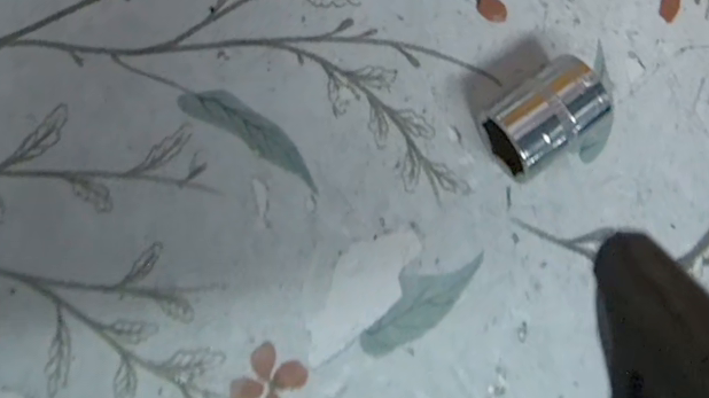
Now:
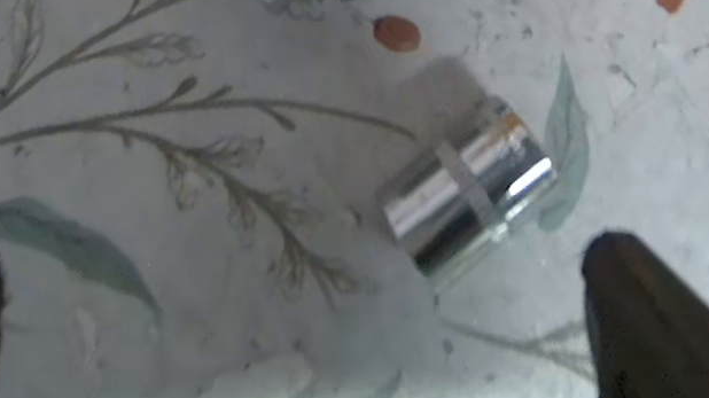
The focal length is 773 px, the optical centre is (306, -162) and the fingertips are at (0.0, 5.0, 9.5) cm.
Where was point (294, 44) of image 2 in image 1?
[422, 5]
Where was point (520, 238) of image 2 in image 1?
[567, 166]
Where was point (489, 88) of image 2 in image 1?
[551, 56]
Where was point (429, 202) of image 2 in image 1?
[531, 124]
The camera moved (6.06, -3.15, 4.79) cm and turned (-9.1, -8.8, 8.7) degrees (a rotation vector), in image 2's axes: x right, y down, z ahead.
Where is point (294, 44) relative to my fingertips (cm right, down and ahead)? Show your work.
Same point in image 1: (422, 5)
Lens distortion: small
Without the rotation = (422, 5) rotated by (9.1, 8.8, -8.7) degrees = (559, -145)
Shift in x = 559 - 294 = 265 px
Pixels from centre = 559 - 306 = 253 px
Depth = (focal length * move right - pixels from centre * move ahead) / shift = (773 * 6.06 - 253 * 4.79) / 265 = (4684.38 - 1211.87) / 265 = 3472.51 / 265 = 13.1 cm
Right of the camera: about -0.2 cm
Down from the camera: about 3.3 cm
Offset = (right, down, depth) - fingertips = (-0.2, 3.3, 13.1) - (0.0, 5.0, 9.5) = (-0.2, -1.7, 3.6) cm
Would the fingertips close on that exact spot? no
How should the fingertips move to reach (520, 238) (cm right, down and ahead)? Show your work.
Same point in image 1: (567, 166)
Lens distortion: small
Without the rotation = (567, 166) rotated by (9.1, 8.8, -8.7) degrees = (730, -5)
Shift in y = -5 - 238 = -243 px
Pixels from centre = -5 - (-162) = 157 px
Depth = (focal length * move down - pixels from centre * move ahead) / shift = (773 * (-3.15) - 157 * 4.79) / (-243) = (-2434.95 - 752.03) / (-243) = -3186.98 / (-243) = 13.1 cm
Right of the camera: about 3.7 cm
Down from the camera: about 6.4 cm
Offset = (right, down, depth) - fingertips = (3.7, 6.4, 13.1) - (0.0, 5.0, 9.5) = (3.7, 1.4, 3.6) cm
Would the fingertips close on that exact spot? no
